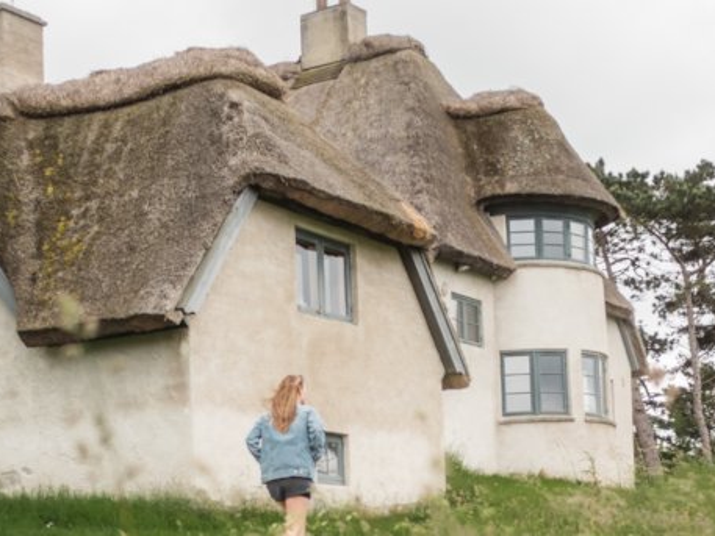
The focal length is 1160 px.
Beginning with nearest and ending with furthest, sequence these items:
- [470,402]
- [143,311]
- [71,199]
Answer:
[143,311], [71,199], [470,402]

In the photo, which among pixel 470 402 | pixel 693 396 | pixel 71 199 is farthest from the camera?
pixel 693 396

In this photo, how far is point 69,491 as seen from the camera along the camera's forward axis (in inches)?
475

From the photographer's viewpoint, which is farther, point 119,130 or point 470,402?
point 470,402

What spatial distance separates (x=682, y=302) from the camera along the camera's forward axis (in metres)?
33.2

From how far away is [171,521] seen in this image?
11.1 meters

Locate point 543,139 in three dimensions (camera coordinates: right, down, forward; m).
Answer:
(3.63, -2.50, 22.74)

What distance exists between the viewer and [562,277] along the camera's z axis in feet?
73.0

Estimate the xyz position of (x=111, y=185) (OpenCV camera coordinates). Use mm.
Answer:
(-2811, -949, 13282)

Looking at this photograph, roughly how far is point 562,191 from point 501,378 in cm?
368

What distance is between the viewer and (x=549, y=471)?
69.4ft

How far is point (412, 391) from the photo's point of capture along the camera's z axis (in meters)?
15.4

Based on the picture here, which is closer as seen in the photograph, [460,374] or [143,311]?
[143,311]

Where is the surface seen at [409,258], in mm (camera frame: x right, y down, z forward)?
(691, -126, 15589)

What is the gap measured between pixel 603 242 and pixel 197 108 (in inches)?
867

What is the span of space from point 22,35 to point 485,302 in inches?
372

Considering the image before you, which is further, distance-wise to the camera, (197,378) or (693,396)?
(693,396)

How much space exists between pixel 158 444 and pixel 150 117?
4.18 m

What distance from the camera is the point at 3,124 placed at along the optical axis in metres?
14.3

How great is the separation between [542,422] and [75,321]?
19161mm

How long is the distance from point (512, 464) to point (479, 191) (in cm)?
511

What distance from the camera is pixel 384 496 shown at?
14530mm

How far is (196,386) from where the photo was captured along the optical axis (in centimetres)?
1192
